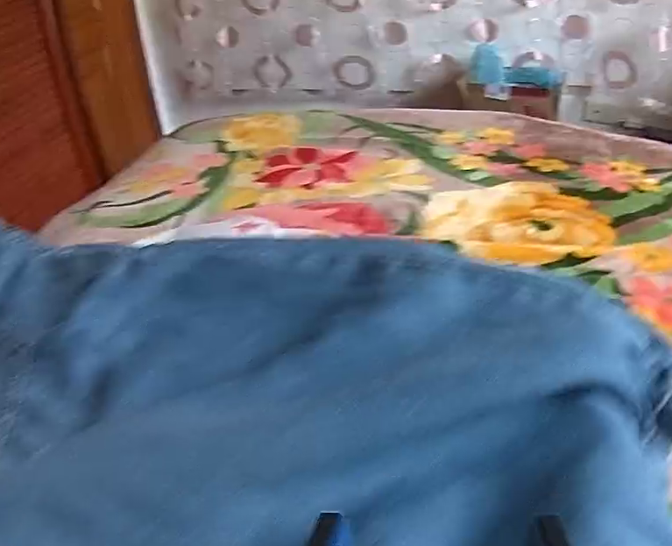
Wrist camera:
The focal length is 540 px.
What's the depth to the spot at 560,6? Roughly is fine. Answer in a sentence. The camera's distance to the spot at 560,6 comes out to 1540mm.
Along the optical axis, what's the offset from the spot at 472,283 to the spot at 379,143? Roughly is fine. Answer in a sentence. The depth gap between the spot at 472,283 and the farther spot at 379,143 is 916mm.
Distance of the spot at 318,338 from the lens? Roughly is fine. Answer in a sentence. From where the picture was taken, the spot at 318,338 is about 216mm away.
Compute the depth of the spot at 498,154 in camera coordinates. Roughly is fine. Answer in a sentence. The spot at 498,154 sits 1063mm from the camera.
